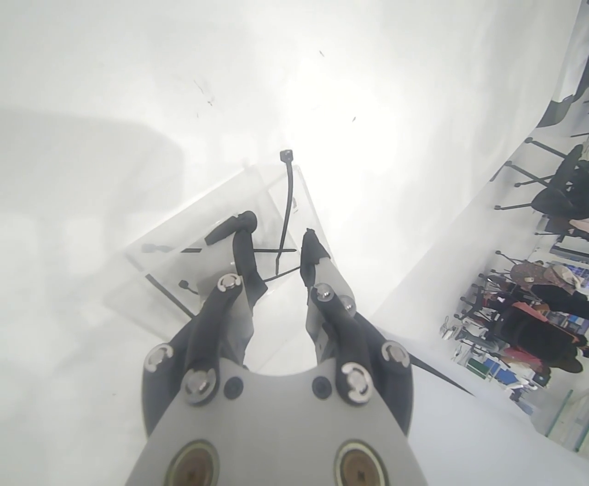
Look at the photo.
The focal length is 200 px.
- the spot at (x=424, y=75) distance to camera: 17.7 centimetres
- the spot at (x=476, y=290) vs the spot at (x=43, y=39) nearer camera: the spot at (x=43, y=39)
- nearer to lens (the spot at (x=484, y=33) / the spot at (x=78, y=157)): the spot at (x=78, y=157)
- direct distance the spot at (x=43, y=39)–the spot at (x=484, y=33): 33.7 centimetres
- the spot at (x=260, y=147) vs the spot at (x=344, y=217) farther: the spot at (x=344, y=217)
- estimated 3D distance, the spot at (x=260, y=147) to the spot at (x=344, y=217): 9.7 centimetres
